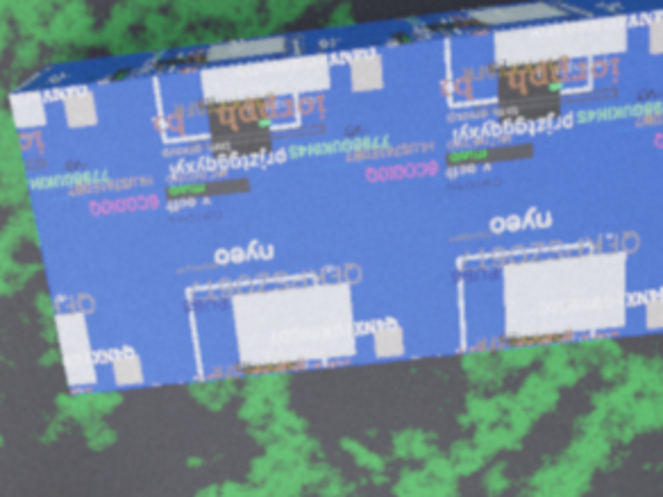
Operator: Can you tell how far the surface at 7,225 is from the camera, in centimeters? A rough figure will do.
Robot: 47 cm
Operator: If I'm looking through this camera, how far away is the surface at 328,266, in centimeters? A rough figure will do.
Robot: 40 cm
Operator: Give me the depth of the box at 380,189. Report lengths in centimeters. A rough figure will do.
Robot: 40 cm
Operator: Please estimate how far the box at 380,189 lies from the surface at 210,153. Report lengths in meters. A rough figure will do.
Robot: 0.06 m
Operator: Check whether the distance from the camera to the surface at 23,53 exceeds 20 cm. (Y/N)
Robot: Y
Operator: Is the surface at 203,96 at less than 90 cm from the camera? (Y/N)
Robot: Y
